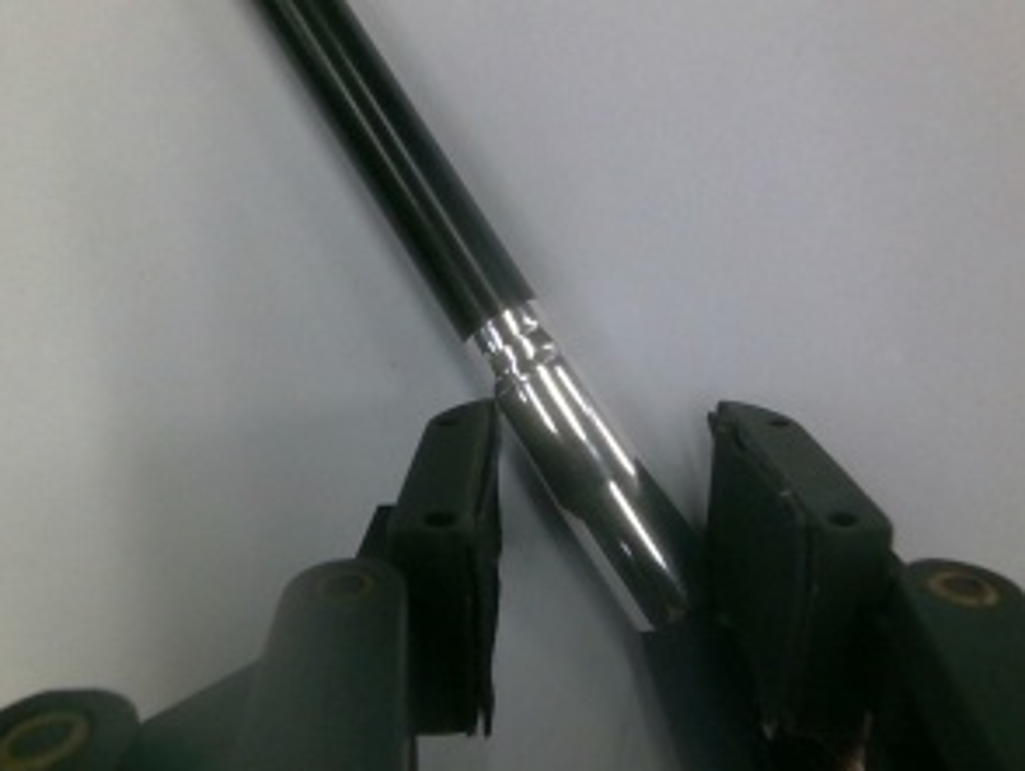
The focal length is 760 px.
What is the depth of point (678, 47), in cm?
11.5
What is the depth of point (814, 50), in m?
0.115
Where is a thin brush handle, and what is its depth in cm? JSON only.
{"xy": [604, 490], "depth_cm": 9.0}
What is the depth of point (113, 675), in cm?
11.2
